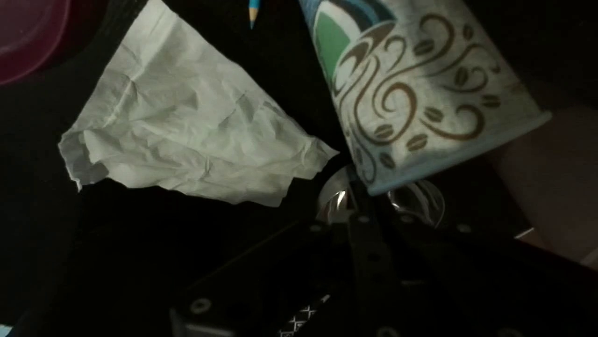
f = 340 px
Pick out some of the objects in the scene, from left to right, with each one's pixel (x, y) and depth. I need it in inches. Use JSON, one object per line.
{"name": "pink plastic bowl", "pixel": [33, 32], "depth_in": 9.0}
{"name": "crumpled white paper", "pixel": [168, 110], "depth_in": 10.6}

